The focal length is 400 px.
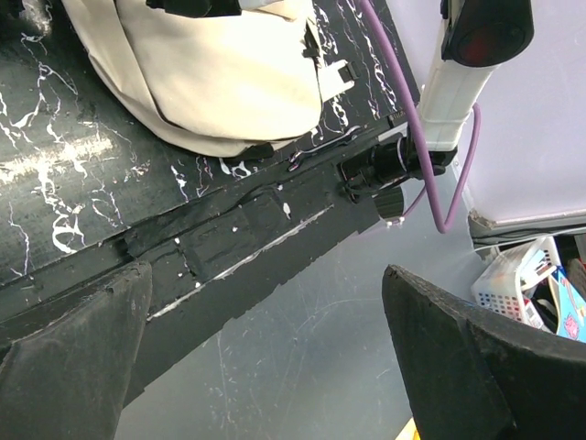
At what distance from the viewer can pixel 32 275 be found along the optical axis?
1.098ft

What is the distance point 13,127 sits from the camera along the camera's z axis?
341 mm

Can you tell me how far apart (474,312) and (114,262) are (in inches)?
14.42

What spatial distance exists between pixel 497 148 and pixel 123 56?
0.743 meters

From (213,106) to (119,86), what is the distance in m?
0.096

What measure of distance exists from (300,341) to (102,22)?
1.405ft

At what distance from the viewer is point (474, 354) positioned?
0.275ft

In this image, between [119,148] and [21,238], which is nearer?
[21,238]

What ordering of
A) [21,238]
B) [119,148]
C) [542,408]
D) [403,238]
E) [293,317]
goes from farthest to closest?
[403,238]
[293,317]
[119,148]
[21,238]
[542,408]

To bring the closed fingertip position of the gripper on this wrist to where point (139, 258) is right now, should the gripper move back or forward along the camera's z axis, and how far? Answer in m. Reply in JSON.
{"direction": "forward", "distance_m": 0.255}

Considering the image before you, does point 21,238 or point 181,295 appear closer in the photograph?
point 21,238

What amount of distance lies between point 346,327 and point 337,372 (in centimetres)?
6.4

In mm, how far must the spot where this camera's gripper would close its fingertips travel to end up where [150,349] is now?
300

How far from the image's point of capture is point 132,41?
1.255 feet

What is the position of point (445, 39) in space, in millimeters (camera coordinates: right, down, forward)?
(139, -164, 368)

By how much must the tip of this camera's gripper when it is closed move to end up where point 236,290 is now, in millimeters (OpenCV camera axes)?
(-57, 64, 320)

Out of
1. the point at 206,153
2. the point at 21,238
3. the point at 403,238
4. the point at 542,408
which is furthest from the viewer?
the point at 403,238

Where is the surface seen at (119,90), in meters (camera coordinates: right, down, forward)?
(-0.176, -0.131, 0.392)

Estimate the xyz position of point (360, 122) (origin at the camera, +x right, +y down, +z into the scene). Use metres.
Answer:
(0.114, -0.166, 0.684)

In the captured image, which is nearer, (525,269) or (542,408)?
(542,408)

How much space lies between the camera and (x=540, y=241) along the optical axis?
83.3 centimetres

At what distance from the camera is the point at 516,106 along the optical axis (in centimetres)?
78.1

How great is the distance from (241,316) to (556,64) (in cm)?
69.4

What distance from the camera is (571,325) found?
2.715 feet

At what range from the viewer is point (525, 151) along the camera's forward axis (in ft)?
2.634

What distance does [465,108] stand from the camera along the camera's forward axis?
45.6 centimetres

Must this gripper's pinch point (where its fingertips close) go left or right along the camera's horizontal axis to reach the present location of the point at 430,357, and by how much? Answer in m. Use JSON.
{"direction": "right", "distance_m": 0.047}
